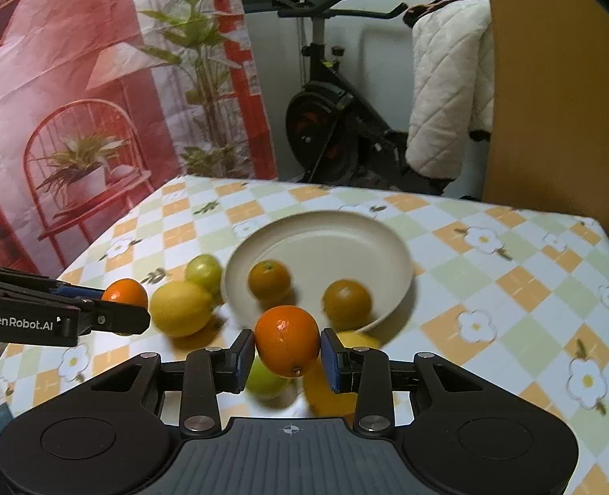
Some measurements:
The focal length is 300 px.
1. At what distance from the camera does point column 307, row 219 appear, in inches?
Estimated at 15.0 in.
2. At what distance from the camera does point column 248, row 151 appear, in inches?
Estimated at 44.7 in.
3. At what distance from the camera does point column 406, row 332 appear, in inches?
Estimated at 10.0 in.
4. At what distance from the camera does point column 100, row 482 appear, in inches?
Estimated at 1.1 in.
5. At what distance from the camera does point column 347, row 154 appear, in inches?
Estimated at 48.9 in.
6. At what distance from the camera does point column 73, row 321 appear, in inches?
Estimated at 4.1 in.
